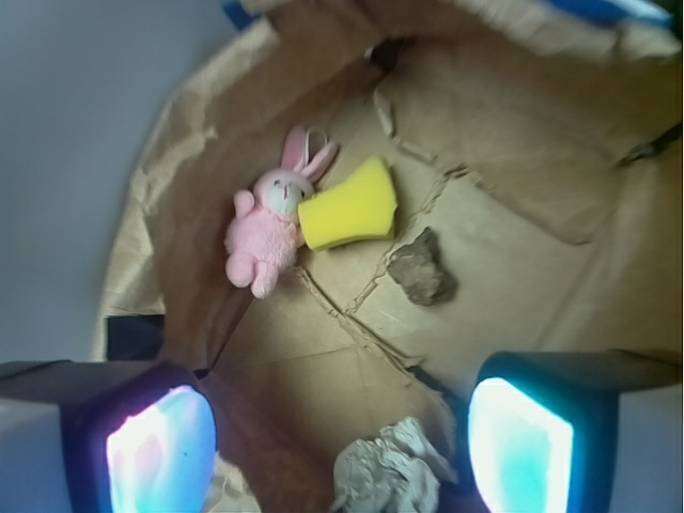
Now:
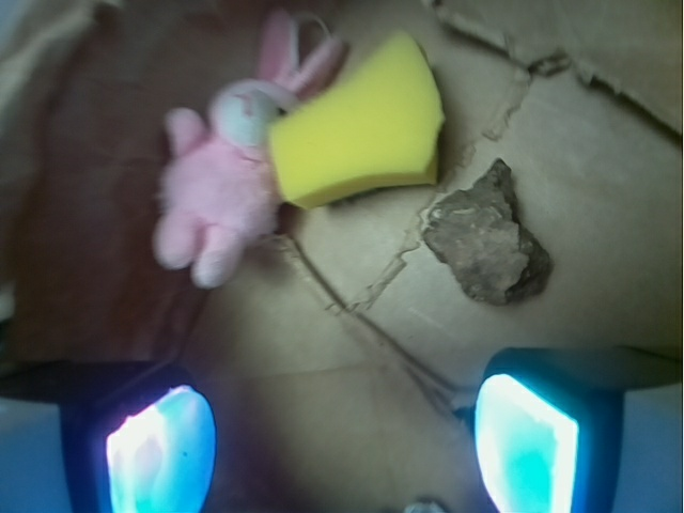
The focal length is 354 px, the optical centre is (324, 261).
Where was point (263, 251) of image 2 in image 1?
[286, 277]
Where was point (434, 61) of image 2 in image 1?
[391, 163]
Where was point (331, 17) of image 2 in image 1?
[329, 127]
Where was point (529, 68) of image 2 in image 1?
[446, 173]
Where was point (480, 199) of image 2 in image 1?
[415, 250]
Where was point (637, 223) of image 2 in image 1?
[503, 261]
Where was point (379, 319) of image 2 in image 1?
[362, 318]
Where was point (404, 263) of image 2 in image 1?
[376, 284]
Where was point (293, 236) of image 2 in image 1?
[305, 267]
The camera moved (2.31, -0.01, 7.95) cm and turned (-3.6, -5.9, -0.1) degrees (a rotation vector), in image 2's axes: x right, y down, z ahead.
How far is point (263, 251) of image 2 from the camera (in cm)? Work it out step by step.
Same point in image 1: (286, 277)
Lens distortion: small
Corrected for the turn = (286, 277) rotated by (3.6, 5.9, 0.1) degrees = (323, 255)
Parallax in x = 323 - 263 = 60 px
Pixels from centre = 323 - 324 = -1 px
Depth = (focal length × move right - pixels from centre × move ahead) / parallax = (354 × 2.31 - (-1) × 7.95) / 60 = (817.74 - (-7.95)) / 60 = 825.69 / 60 = 13.8 cm
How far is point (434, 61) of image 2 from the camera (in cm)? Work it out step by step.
Same point in image 1: (391, 163)
Lens distortion: too large to triangulate
Depth by eye ≈ 12.2 cm
